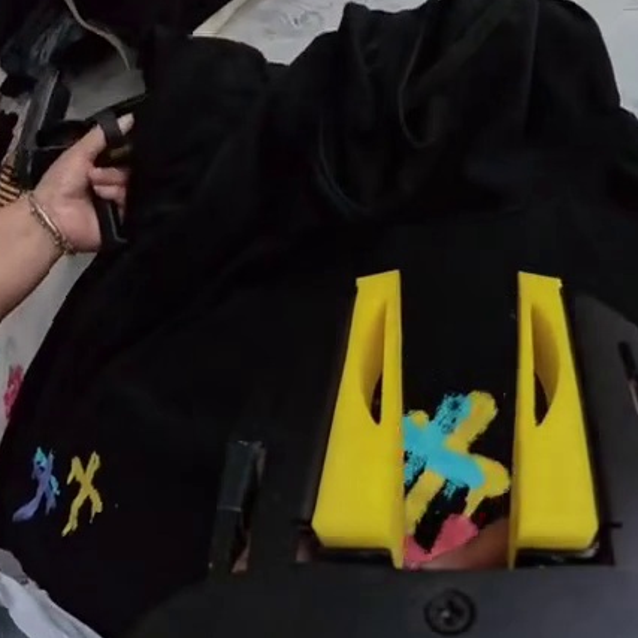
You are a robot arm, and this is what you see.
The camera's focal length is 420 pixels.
* **true distance the spot at (505, 329) to the spot at (115, 127) (centimeters):** 36.4
* **the spot at (105, 73)/the spot at (505, 329) closer to camera:** spot at (505, 329)
* **the spot at (70, 365) depth (from camera) (centimeters):** 42.3
* **the spot at (508, 147) distance from viewpoint (centimeters):** 23.4
* **range the spot at (105, 73) to the spot at (287, 133) (centimeters):** 61.4
* **farther target (the spot at (601, 51), the spot at (115, 127)):** spot at (115, 127)
* **sensor-to-spot at (287, 133) distance (centimeters):** 28.2
